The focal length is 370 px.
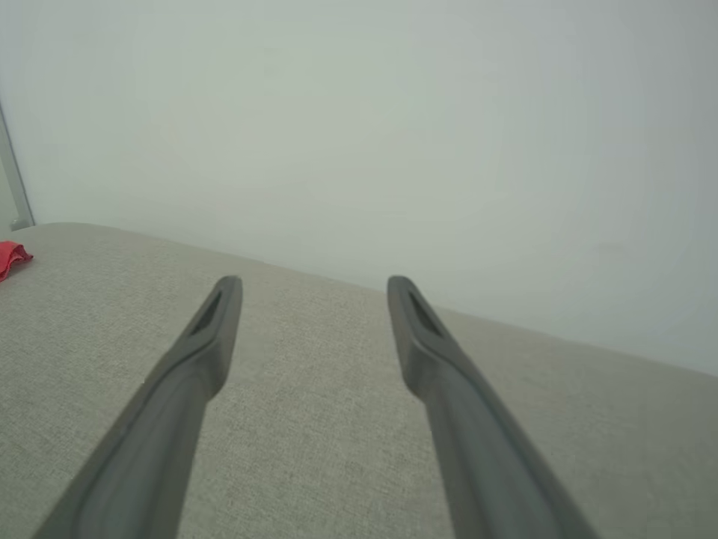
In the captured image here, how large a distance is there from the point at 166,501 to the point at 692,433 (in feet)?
1.40

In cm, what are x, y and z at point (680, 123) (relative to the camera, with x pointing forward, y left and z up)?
(46.2, -37.7, 17.2)

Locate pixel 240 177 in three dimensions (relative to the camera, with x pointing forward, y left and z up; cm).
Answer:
(63.8, 21.5, 16.7)

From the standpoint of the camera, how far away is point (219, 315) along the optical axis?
87 millimetres

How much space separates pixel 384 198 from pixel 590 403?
1.227 feet

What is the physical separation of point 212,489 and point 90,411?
0.12m

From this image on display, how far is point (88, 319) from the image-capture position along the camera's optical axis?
33.5cm

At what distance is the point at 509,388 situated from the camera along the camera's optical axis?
34.2 cm

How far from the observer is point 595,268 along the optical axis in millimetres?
552

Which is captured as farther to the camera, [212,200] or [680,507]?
[212,200]

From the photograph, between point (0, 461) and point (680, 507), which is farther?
point (680, 507)

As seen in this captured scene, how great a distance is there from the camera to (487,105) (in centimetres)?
50.4

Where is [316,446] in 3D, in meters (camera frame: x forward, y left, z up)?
(0.256, 0.030, -0.125)

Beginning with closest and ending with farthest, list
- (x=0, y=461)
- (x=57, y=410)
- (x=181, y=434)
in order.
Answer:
1. (x=181, y=434)
2. (x=0, y=461)
3. (x=57, y=410)

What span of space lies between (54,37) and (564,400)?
3.298 ft

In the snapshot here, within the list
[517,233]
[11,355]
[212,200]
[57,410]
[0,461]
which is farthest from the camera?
[212,200]

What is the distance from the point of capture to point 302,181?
2.007 ft

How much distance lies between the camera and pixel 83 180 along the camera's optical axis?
0.74 meters

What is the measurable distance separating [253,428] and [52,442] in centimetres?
14.0

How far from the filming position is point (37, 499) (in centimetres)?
19.4

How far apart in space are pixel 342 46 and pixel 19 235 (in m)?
0.58

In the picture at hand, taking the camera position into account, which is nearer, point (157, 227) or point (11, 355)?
point (11, 355)

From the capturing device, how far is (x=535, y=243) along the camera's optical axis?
1.836ft
